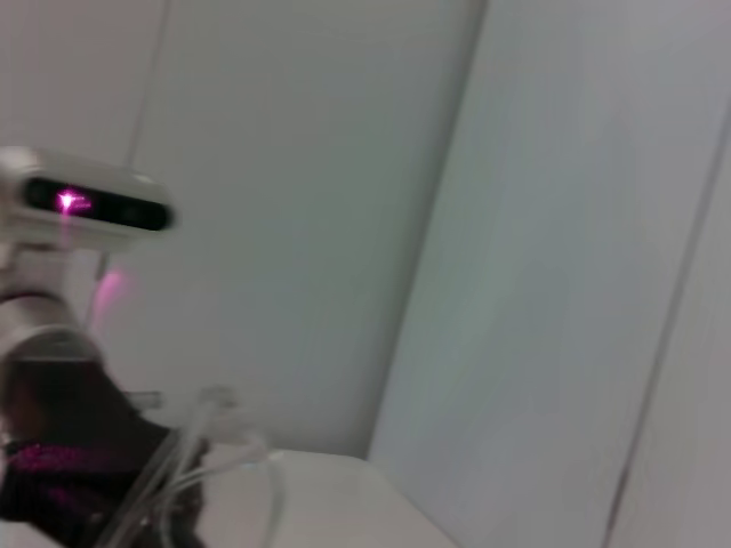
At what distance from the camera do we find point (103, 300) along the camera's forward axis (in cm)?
76.6

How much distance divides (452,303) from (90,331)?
16.28 inches

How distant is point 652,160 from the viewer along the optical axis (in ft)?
2.048

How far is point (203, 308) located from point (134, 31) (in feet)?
1.017

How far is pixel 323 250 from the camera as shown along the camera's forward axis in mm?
865

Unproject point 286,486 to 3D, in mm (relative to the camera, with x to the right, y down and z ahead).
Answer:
(-100, 241, 795)

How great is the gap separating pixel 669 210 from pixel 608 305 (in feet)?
0.326

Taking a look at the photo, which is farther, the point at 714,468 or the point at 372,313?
the point at 372,313

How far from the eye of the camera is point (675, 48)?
62.7 cm

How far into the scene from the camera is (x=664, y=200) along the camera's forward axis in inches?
23.84

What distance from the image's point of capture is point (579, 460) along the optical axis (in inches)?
24.98

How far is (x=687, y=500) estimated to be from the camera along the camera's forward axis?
1.768 ft

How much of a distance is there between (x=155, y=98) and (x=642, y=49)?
492 millimetres

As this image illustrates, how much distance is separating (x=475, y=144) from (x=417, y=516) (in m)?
0.452

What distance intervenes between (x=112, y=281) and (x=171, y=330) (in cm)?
8.8

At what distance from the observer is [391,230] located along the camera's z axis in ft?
2.947

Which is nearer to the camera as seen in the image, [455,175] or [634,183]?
[634,183]

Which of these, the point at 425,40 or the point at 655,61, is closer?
the point at 655,61

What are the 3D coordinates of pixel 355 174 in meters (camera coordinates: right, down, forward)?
(-0.022, -0.127, 0.859)

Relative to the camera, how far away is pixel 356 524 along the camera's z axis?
75.2 centimetres

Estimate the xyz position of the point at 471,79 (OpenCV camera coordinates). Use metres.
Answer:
(0.124, -0.249, 0.877)
